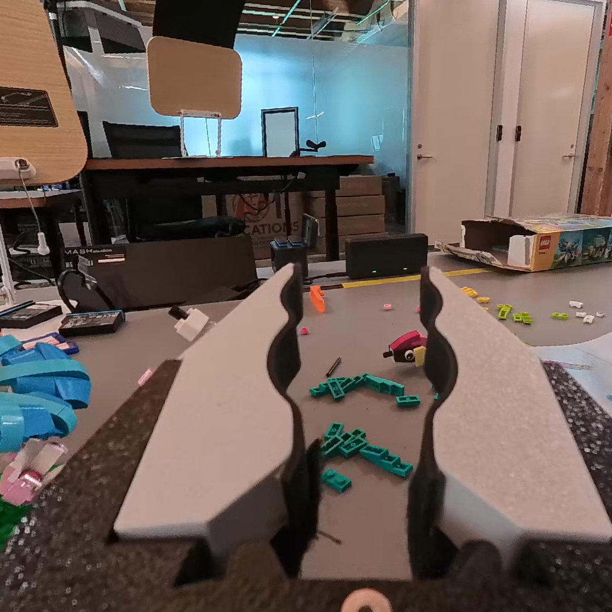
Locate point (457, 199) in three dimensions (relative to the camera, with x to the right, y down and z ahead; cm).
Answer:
(163.7, -112.6, 449.6)

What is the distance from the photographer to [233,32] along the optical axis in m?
1.605

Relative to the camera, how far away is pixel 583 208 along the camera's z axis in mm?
3443

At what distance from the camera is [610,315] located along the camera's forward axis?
442 millimetres

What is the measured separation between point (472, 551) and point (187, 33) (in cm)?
178.8

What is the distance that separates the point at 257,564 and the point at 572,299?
1.849 feet

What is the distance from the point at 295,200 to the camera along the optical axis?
4240 millimetres

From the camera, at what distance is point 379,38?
154.48 inches

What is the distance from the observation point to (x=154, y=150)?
2.642 m

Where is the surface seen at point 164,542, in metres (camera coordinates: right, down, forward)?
(-0.019, 0.033, 0.064)

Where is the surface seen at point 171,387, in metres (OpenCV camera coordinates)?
(-0.025, 0.016, 0.090)

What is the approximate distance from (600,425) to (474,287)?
538 mm

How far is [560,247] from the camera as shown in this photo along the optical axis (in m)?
0.635

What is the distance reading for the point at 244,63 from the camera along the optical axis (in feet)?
12.200

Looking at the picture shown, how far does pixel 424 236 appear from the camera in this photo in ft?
2.133
